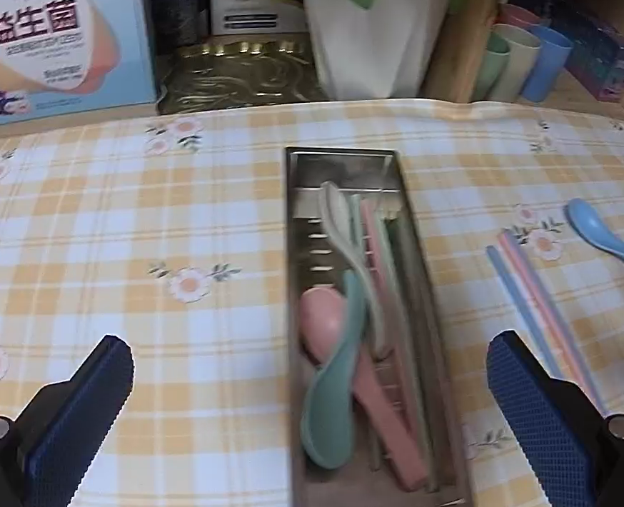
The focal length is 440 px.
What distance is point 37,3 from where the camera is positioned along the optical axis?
13.93 inches

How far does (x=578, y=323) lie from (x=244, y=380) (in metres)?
0.267

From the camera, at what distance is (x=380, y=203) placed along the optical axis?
368 mm

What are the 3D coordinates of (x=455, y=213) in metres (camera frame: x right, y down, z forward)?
(0.129, -0.034, 0.382)

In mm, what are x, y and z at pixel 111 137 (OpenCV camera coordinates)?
(-210, -117, 413)

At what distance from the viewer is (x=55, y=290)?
11.79 inches

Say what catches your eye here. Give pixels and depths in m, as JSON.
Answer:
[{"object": "green spoon", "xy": [328, 415], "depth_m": 0.240}, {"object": "pink spoon", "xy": [328, 325], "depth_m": 0.281}, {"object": "metal tray", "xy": [446, 458], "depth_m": 0.226}, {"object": "checked tablecloth", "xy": [25, 236], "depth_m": 0.326}, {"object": "cream spoon", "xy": [343, 222], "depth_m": 0.350}, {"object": "printed box", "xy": [46, 22], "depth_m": 0.375}]

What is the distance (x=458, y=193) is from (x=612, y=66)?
0.465m

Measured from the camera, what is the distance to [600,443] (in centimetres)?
6.5

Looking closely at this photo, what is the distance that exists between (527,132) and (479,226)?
18.1 cm

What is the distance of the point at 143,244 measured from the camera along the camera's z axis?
33.4cm

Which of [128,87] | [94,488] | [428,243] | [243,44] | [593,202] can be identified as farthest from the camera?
[243,44]

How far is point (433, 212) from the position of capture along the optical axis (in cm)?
38.0

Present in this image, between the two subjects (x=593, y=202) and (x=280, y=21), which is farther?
(x=280, y=21)

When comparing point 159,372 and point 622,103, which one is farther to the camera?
point 622,103

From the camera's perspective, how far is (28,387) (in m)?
0.250

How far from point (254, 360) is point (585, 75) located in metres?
0.732

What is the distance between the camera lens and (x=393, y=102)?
465 mm
